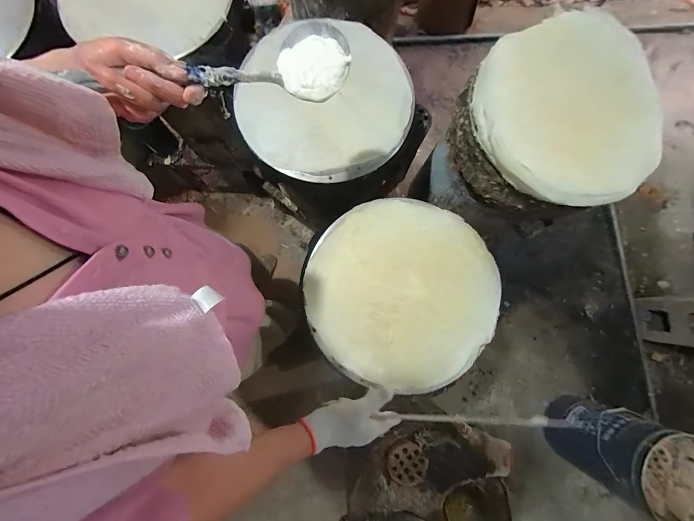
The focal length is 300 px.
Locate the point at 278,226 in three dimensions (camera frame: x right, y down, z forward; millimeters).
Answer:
(-325, -161, 1407)

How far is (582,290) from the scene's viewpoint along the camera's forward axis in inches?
54.54

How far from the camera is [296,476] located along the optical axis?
1.312 m

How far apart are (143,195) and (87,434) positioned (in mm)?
220

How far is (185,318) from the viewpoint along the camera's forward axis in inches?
9.35

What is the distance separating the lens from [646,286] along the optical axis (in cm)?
142.5

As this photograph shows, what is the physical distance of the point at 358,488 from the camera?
2.287 ft

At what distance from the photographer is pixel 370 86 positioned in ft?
2.145

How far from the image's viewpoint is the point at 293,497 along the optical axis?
4.142ft

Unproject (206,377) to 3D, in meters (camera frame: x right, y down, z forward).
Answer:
(-0.116, 0.096, 0.245)

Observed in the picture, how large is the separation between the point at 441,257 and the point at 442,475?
502 millimetres

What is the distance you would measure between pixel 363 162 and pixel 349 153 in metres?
0.038

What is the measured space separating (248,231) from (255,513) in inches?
47.65

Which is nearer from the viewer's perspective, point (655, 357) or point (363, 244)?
point (363, 244)

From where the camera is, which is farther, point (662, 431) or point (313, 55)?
point (662, 431)

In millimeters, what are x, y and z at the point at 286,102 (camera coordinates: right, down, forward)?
(-134, -349, 659)

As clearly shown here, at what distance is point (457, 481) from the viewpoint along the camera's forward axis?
664 mm

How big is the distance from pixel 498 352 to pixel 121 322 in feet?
4.863

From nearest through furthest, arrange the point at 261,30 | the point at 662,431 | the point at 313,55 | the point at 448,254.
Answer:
1. the point at 313,55
2. the point at 448,254
3. the point at 261,30
4. the point at 662,431

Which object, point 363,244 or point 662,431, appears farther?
point 662,431

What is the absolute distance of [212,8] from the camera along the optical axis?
0.680 meters

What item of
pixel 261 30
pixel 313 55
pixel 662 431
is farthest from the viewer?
pixel 662 431

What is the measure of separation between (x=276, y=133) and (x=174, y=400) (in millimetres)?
574
